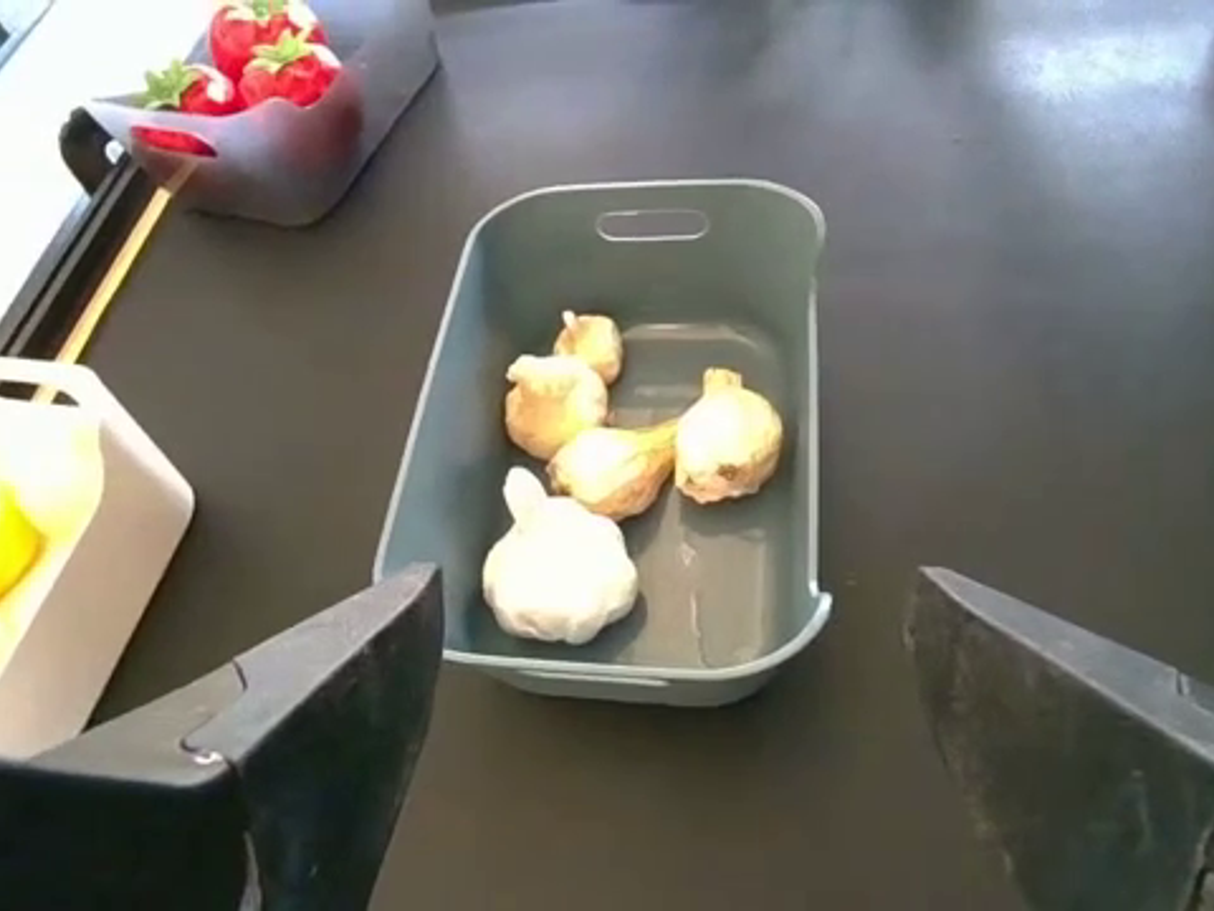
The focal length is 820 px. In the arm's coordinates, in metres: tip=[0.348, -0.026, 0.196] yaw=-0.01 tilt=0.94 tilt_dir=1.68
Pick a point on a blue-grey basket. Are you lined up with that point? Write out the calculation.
Blue-grey basket: at (636, 433)
Spot straight below the gripper: (734, 849)
Error right in the picture: about -0.026 m
Error up in the picture: about 0.151 m
Picture right, in the arm's axes = (cos(yaw), sin(yaw)) = (cos(-0.01), sin(-0.01)) = (1.000, -0.010)
Picture up, in the arm's axes = (-sin(yaw), cos(yaw)) = (0.010, 1.000)
Move = error right * picture right + error up * picture up = -0.026 * (1.000, -0.010) + 0.151 * (0.010, 1.000) = (-0.024, 0.151) m
Goal = tip + move = (0.348, -0.026) + (-0.024, 0.151) = (0.324, 0.125) m
Length of the move = sqrt((-0.024)^2 + 0.151^2) = 0.153 m
Lined up (within 0.02 m)? 0.153 >= 0.02, so no
